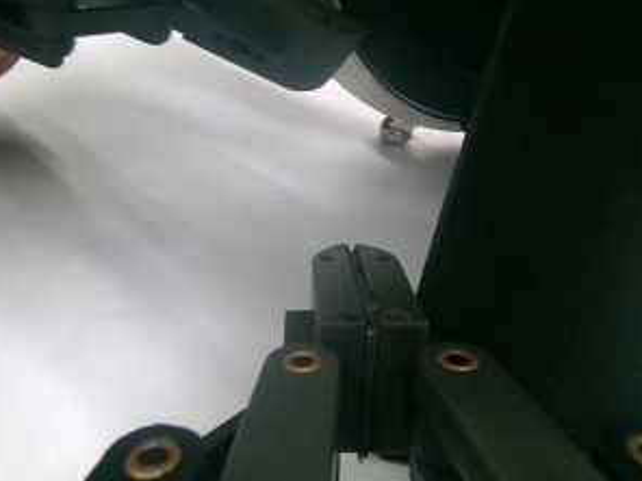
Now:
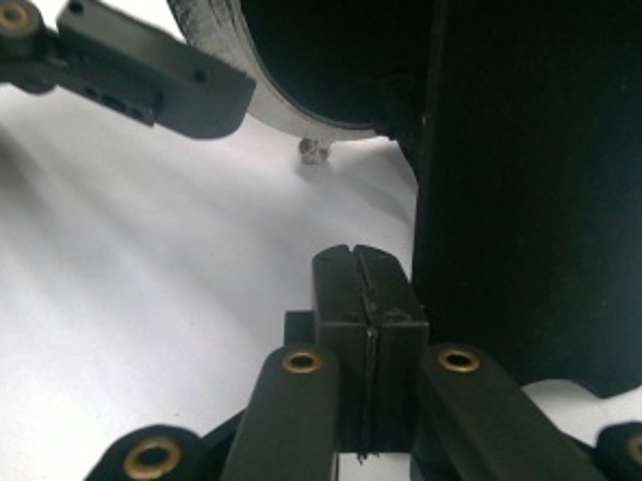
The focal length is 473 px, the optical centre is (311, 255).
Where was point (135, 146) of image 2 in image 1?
[167, 131]
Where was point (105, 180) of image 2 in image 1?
[140, 170]
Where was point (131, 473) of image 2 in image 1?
on the gripper
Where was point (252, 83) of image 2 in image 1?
moved
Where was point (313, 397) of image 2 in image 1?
on the gripper
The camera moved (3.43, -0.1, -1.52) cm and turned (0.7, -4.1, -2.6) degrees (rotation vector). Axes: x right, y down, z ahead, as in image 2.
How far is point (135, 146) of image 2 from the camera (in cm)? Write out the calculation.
In image 1: (167, 131)
Lens distortion: small
With the camera's turn undone = (167, 131) rotated by (-0.7, 4.1, 2.6) degrees = (209, 134)
Disparity in x = 209 - 135 = 74 px
Pixels from centre = 209 - 311 = -102 px
Depth = (focal length * move right - pixels from centre * move ahead) / disparity = (473 * 3.43 - (-102) * (-1.52)) / 74 = (1622.39 - 155.04) / 74 = 1467.35 / 74 = 19.8 cm
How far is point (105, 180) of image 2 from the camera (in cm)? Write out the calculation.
In image 1: (140, 170)
Lens distortion: small
With the camera's turn undone = (140, 170) rotated by (-0.7, 4.1, 2.6) degrees = (181, 171)
Disparity in x = 181 - 105 = 76 px
Pixels from centre = 181 - 311 = -130 px
Depth = (focal length * move right - pixels from centre * move ahead) / disparity = (473 * 3.43 - (-130) * (-1.52)) / 76 = (1622.39 - 197.6) / 76 = 1424.79 / 76 = 18.7 cm
